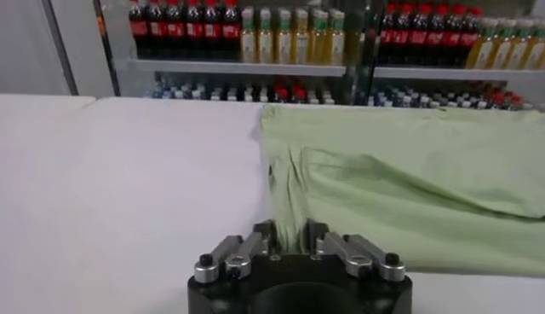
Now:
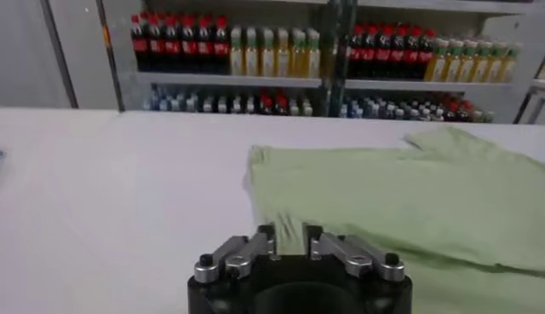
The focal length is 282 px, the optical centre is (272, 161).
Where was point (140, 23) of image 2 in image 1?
[140, 3]
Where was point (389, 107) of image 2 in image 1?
[422, 99]
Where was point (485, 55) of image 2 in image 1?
[541, 36]
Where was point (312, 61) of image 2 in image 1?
[335, 45]
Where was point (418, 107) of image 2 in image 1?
[456, 99]
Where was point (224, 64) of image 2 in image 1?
[234, 50]
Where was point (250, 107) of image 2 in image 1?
[264, 99]
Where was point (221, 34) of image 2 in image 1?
[231, 14]
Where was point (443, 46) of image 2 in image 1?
[491, 26]
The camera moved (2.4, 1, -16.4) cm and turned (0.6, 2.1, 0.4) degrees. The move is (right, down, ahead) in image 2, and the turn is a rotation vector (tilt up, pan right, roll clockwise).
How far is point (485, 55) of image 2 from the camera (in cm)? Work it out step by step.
Match in image 1: (541, 36)
Lens distortion: small
With the camera's turn undone = (541, 36) rotated by (-0.6, -2.1, -0.4) degrees = (520, 42)
Shift in x = 520 - 485 = 35 px
Pixels from centre = 520 - 272 = 248 px
Depth = (focal length * move right - pixels from centre * move ahead) / shift = (282 * 2.4 - 248 * (-16.4)) / 35 = (676.8 - (-4067.2)) / 35 = 4744 / 35 = 135.5 cm
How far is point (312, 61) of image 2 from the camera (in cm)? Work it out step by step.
Match in image 1: (335, 45)
Lens distortion: small
With the camera's turn undone = (335, 45) rotated by (-0.6, -2.1, -0.4) degrees = (323, 49)
Shift in y = 49 - 61 = -12 px
Pixels from centre = 49 - 161 = -112 px
Depth = (focal length * move down - pixels from centre * move ahead) / shift = (282 * 1 - (-112) * (-16.4)) / (-12) = (282 - 1836.8) / (-12) = -1554.8 / (-12) = 129.6 cm
